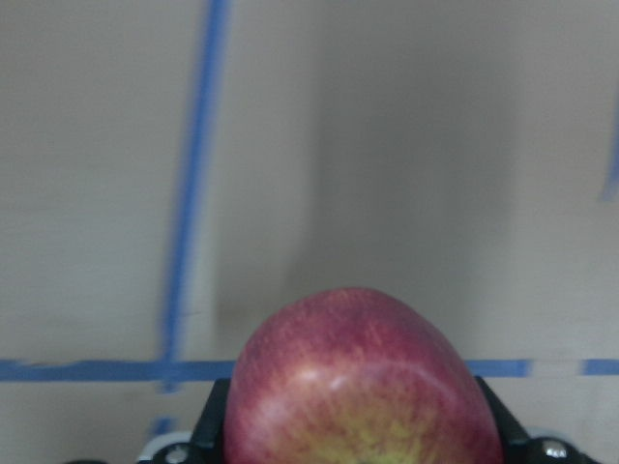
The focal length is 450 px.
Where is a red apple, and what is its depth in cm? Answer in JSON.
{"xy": [346, 379], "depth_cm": 13.3}
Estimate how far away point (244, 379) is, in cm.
14.1
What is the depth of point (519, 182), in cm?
26.1
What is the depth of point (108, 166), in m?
0.21
